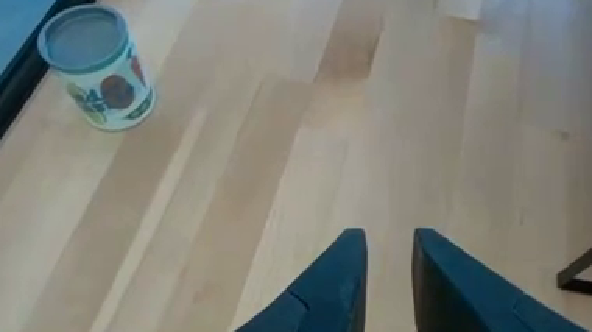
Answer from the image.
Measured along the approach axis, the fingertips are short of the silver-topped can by 28 cm.
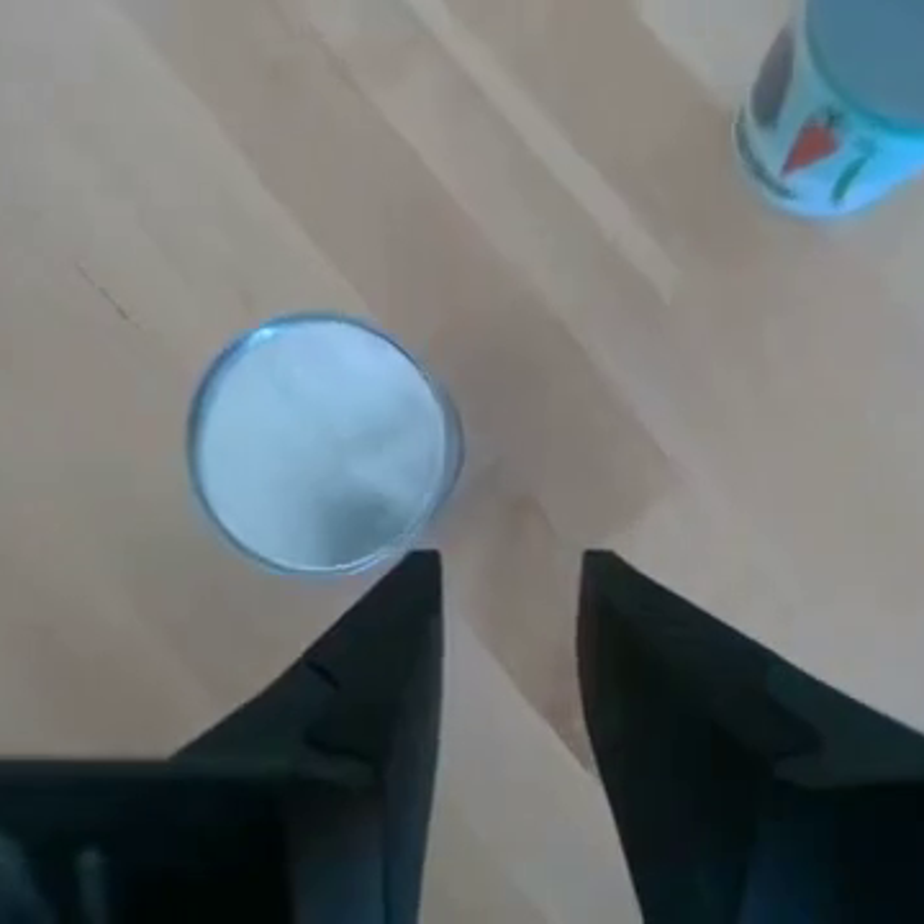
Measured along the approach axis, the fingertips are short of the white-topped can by 10 cm.
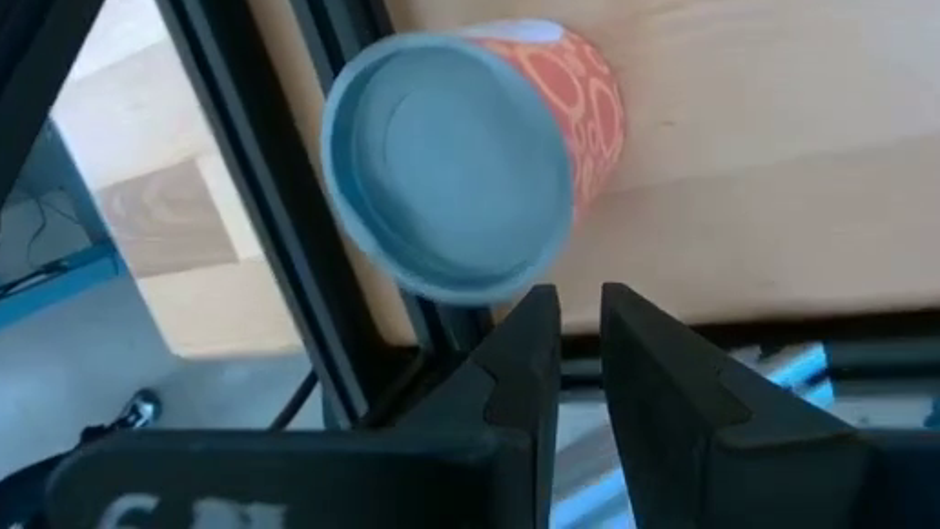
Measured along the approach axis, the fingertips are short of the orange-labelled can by 5 cm.
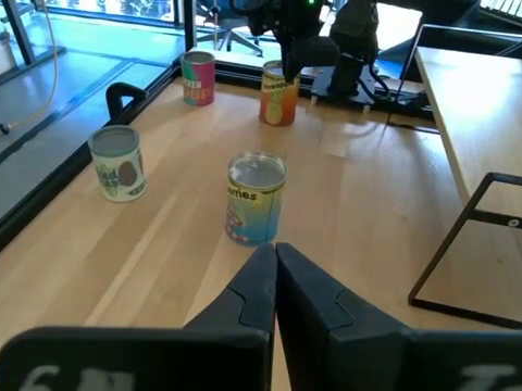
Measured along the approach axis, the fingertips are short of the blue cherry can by 27 cm.
